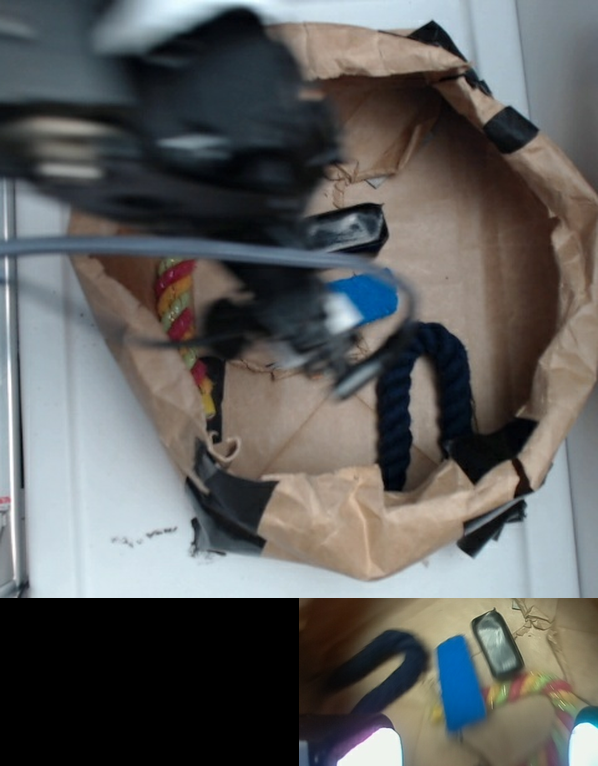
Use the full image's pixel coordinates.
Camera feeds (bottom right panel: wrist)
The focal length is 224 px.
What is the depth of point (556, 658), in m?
0.183
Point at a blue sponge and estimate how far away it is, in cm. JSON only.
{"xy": [460, 681], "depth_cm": 16.1}
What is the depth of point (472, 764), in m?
0.177
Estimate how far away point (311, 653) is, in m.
0.173
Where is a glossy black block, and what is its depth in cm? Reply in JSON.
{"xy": [498, 642], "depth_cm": 15.6}
